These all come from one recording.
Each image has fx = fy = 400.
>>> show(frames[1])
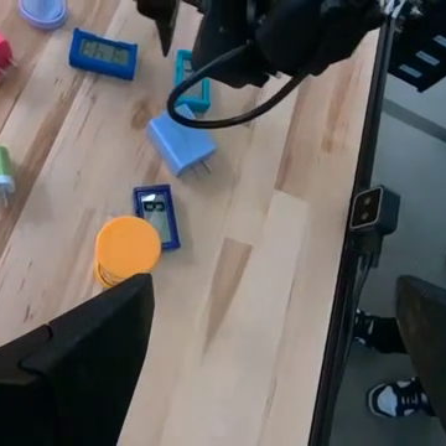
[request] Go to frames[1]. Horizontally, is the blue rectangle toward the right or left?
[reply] left
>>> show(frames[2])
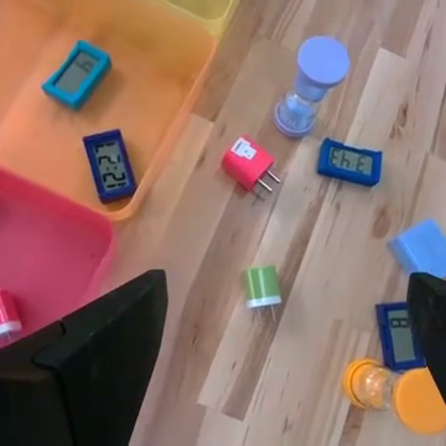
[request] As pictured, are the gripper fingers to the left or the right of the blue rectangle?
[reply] right
